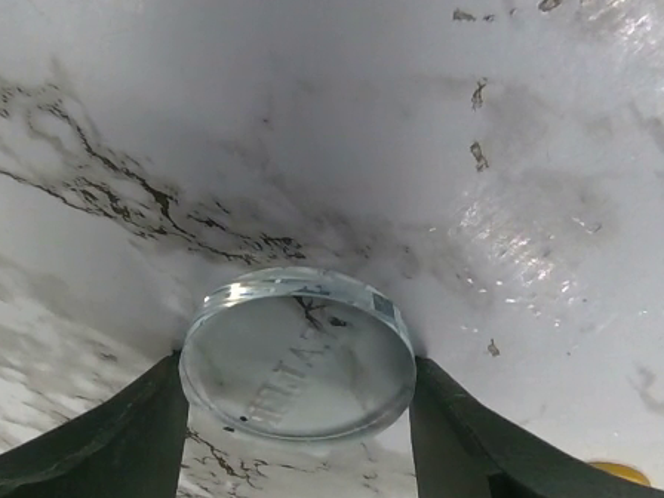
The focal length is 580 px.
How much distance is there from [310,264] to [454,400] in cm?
4.3

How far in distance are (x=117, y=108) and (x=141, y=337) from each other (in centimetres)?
5.9

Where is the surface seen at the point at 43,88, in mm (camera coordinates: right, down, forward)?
(-52, -29, 105)

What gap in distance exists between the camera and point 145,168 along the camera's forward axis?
115mm

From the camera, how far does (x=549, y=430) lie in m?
0.163

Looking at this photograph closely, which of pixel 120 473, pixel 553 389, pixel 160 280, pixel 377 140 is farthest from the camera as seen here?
pixel 553 389

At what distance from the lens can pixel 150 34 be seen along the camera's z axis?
10.0 cm

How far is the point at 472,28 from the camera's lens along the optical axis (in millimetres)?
99

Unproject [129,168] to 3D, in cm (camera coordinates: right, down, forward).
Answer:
(-4.0, -1.6, 11.5)

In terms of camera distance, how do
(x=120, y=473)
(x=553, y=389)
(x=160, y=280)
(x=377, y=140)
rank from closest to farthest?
(x=120, y=473) → (x=377, y=140) → (x=160, y=280) → (x=553, y=389)

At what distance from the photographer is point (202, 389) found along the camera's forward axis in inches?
5.77

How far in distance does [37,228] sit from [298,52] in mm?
68

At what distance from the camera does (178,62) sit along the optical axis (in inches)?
4.04

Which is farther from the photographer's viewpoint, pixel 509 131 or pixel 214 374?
pixel 214 374

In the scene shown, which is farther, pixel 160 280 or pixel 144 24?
pixel 160 280

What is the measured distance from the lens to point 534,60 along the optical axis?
10.2cm

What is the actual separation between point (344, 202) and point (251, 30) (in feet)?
0.121

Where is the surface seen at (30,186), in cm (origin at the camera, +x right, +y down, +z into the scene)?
(-6.1, -1.3, 11.7)

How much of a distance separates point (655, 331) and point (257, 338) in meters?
0.096

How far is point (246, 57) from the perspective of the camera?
102 mm

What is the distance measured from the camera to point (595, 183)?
0.116 m

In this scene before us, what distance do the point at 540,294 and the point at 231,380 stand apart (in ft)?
0.255

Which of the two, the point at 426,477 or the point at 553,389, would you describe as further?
the point at 553,389
